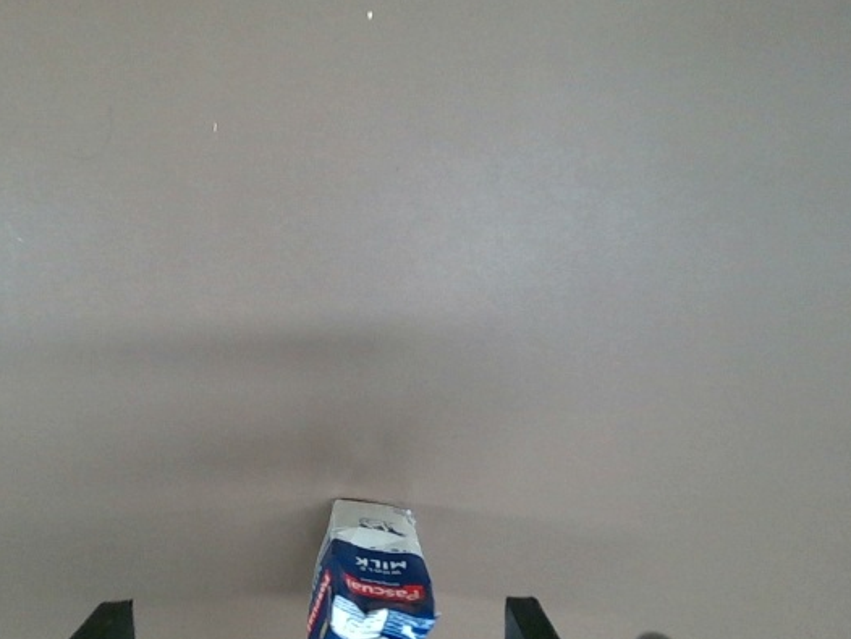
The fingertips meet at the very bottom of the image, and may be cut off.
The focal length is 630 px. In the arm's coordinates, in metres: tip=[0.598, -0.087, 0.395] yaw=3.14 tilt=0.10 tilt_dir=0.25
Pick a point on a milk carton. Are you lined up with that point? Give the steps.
Milk carton: pixel (368, 617)
Spot straight below the gripper: (388, 385)
Error right in the picture ≈ -0.004 m
Error up in the picture ≈ -0.105 m
Picture right, in the arm's axes = (cos(yaw), sin(yaw)) = (cos(3.14), sin(3.14)) = (-1.000, 0.002)
Picture up, in the arm's axes = (-sin(yaw), cos(yaw)) = (-0.002, -1.000)
Move = error right × picture right + error up × picture up = -0.004 × (-1.000, 0.002) + (-0.105) × (-0.002, -1.000) = (0.004, 0.105) m
Target = tip + move = (0.598, -0.087) + (0.004, 0.105) = (0.602, 0.018) m
Distance to move = √(0.004² + 0.105²) = 0.105 m
Lined up (within 0.02 m)? 0.105 ≥ 0.02, so no
